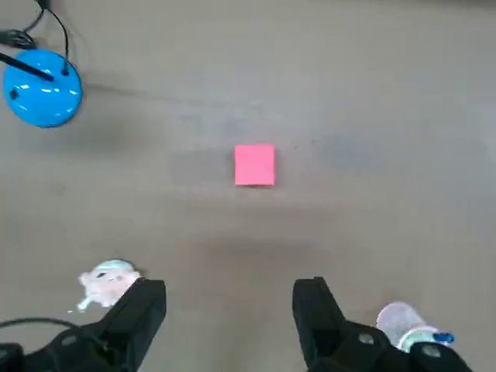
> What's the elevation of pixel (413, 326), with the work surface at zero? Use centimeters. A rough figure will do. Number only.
6
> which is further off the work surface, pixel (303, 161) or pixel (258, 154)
pixel (258, 154)
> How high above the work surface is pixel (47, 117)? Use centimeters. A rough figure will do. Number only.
2
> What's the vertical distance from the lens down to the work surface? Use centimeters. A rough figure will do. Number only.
58
